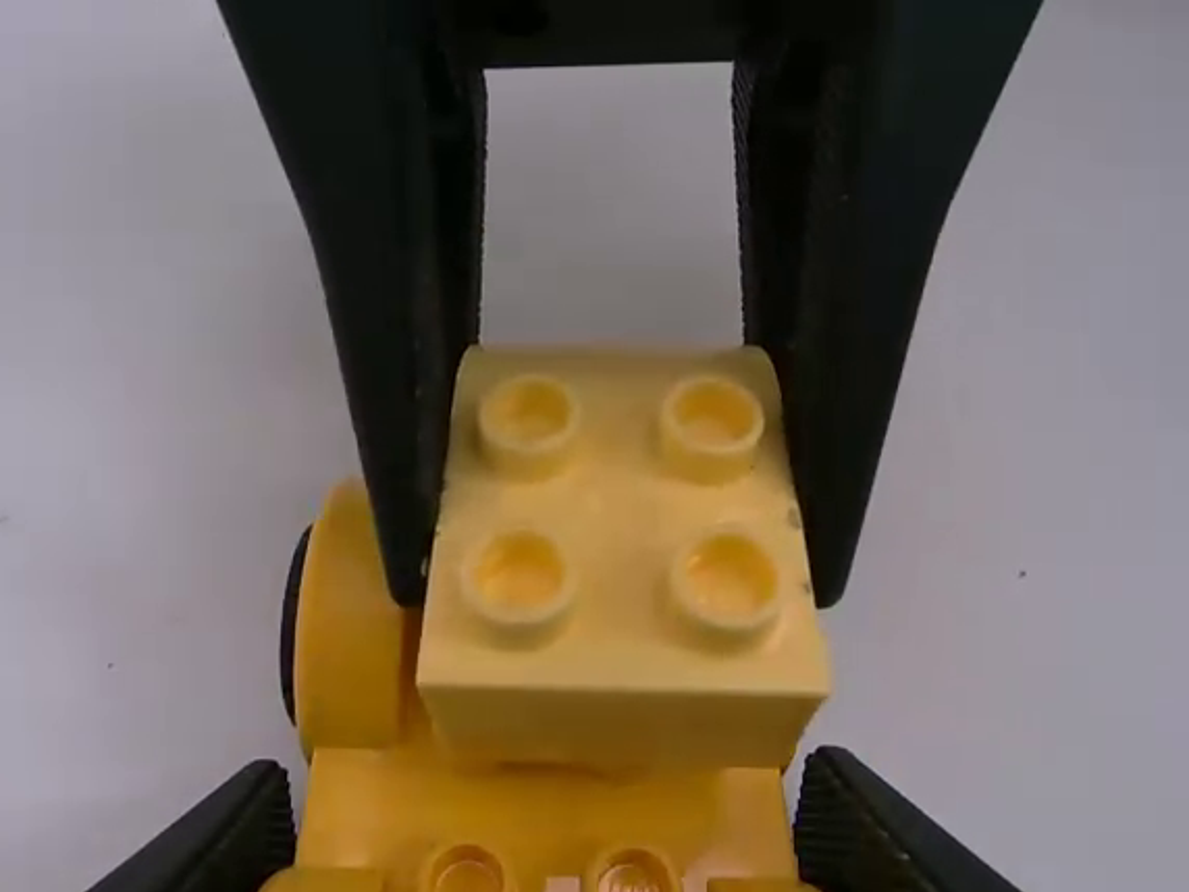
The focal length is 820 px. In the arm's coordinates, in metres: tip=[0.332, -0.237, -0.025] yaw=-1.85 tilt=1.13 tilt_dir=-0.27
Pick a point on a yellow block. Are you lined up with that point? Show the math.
Yellow block: pixel (622, 531)
Where the gripper would land if it went straight down: (545, 801)
Error right in the image ≈ 0.009 m
Error up in the image ≈ 0.012 m
Image right, in the arm's axes = (cos(yaw), sin(yaw)) = (cos(-1.85), sin(-1.85)) = (-0.276, -0.961)
Image up, in the arm's axes = (-sin(yaw), cos(yaw)) = (0.961, -0.276)
Move = error right · image right + error up · image up = 0.009 · (-0.276, -0.961) + 0.012 · (0.961, -0.276) = (0.009, -0.012) m
Goal = tip + move = (0.332, -0.237) + (0.009, -0.012) = (0.341, -0.249) m
Distance to move = √(0.009² + (-0.012)²) = 0.015 m
Lined up (within 0.02 m)? 0.015 < 0.02, so yes
